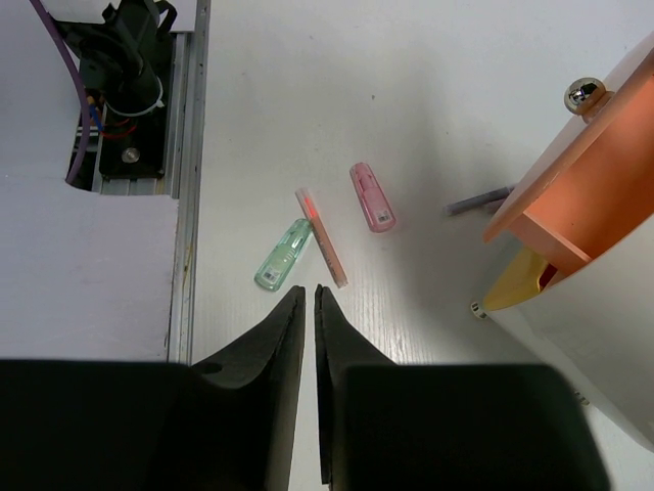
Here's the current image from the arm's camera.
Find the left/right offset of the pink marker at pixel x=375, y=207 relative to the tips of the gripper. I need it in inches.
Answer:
right by 2.3
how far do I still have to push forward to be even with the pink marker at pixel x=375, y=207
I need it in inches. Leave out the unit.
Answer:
9.3
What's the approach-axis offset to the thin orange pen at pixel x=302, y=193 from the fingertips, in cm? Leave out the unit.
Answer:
25.5
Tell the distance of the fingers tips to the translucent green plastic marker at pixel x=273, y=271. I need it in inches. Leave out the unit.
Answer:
10.7
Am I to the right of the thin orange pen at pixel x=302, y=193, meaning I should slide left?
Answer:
yes
